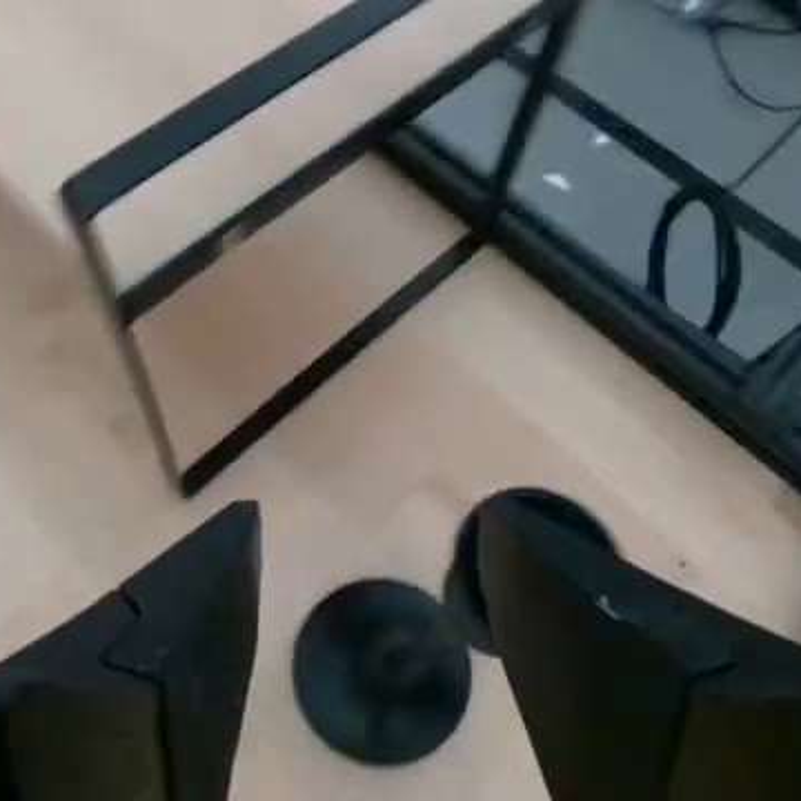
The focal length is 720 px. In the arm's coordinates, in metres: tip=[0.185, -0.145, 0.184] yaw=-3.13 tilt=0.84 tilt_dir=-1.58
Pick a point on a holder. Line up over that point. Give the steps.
Holder: pixel (386, 664)
Spot straight below the gripper: (319, 681)
Offset right in the image ≈ 0.026 m
Offset up in the image ≈ 0.006 m
Image right, in the arm's axes = (cos(yaw), sin(yaw)) = (cos(-3.13), sin(-3.13)) = (-1.000, -0.012)
Image up, in the arm's axes = (-sin(yaw), cos(yaw)) = (0.012, -1.000)
Move = offset right · image right + offset up · image up = 0.026 · (-1.000, -0.012) + 0.006 · (0.012, -1.000) = (-0.026, -0.006) m
Target = tip + move = (0.185, -0.145) + (-0.026, -0.006) = (0.159, -0.151) m
Length of the move = √((-0.026)² + (-0.006)²) = 0.027 m
Lined up to begin with (within 0.02 m)? 0.027 ≥ 0.02, so no
